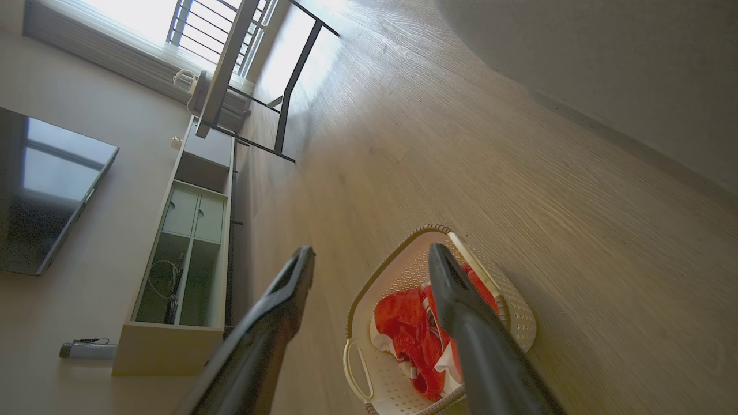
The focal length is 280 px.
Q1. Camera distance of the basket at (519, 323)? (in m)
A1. Its depth is about 0.355 meters.

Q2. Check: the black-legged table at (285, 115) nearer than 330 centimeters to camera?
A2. yes

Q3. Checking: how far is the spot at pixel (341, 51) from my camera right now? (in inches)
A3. The spot at pixel (341, 51) sits about 57.5 inches away.

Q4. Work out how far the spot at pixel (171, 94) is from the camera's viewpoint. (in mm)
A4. Around 3118 millimeters.

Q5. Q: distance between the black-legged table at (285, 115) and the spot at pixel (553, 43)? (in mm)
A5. About 1519 millimeters.

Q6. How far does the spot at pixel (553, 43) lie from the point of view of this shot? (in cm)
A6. 24.5 centimeters, roughly.

